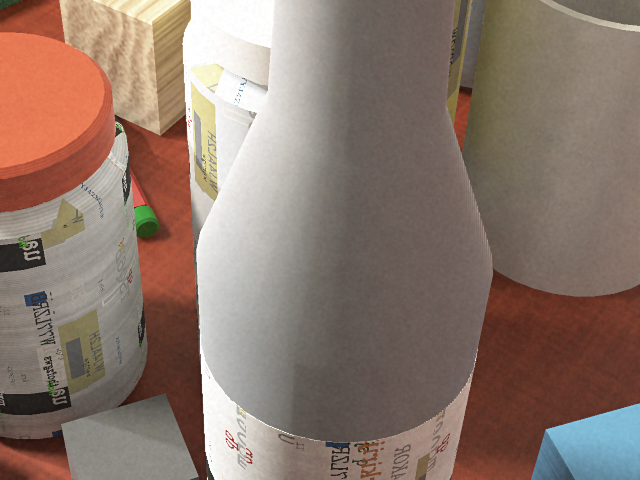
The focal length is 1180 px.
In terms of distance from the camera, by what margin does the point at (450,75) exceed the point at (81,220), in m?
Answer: 0.066 meters
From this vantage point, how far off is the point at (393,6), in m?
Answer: 0.180 meters
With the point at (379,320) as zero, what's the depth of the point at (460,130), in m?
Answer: 0.272 meters
